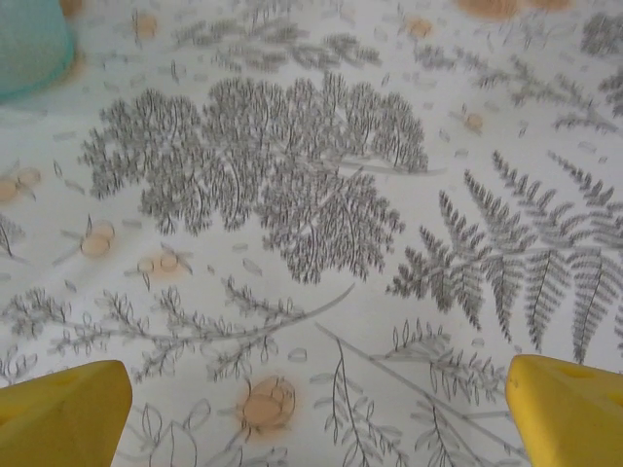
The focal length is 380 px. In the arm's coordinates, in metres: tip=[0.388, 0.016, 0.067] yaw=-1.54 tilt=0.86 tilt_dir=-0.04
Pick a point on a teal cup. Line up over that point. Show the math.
Teal cup: pixel (35, 36)
Going straight down, the gripper lands at: (306, 386)
Offset right in the picture ≈ -0.112 m
Offset up in the picture ≈ 0.132 m
Picture right, in the arm's axes = (cos(yaw), sin(yaw)) = (cos(-1.54), sin(-1.54)) = (0.031, -1.000)
Picture up, in the arm's axes = (-sin(yaw), cos(yaw)) = (1.000, 0.031)
Move = offset right × picture right + offset up × picture up = -0.112 × (0.031, -1.000) + 0.132 × (1.000, 0.031) = (0.129, 0.116) m
Goal = tip + move = (0.388, 0.016) + (0.129, 0.116) = (0.517, 0.132) m
Distance to move = √(0.129² + 0.116²) = 0.173 m
Already lined up (within 0.02 m)? 0.173 ≥ 0.02, so no
